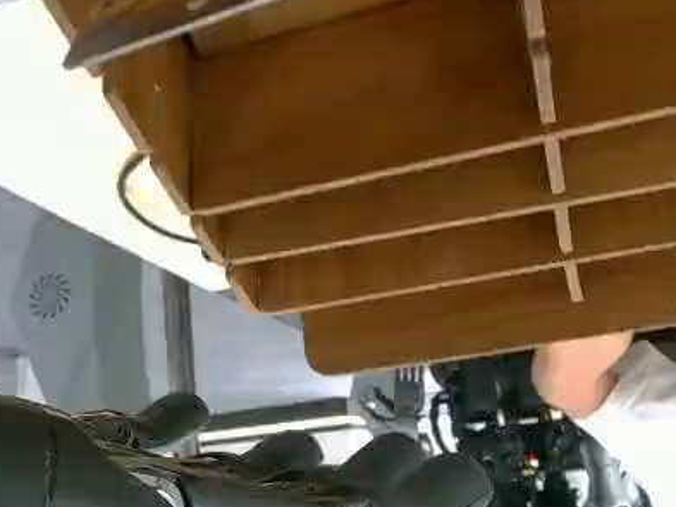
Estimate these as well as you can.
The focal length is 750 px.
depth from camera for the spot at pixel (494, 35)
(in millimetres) 203 mm
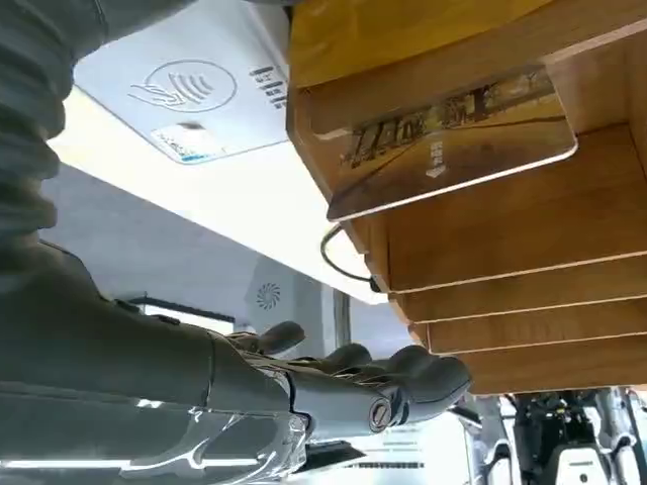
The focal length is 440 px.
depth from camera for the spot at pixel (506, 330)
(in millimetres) 195 mm
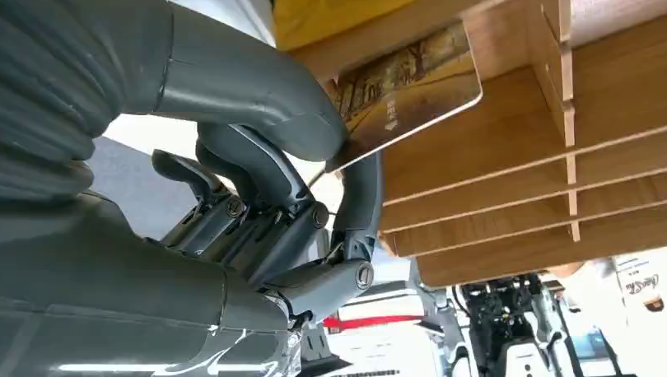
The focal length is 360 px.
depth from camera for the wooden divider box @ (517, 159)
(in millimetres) 163 mm
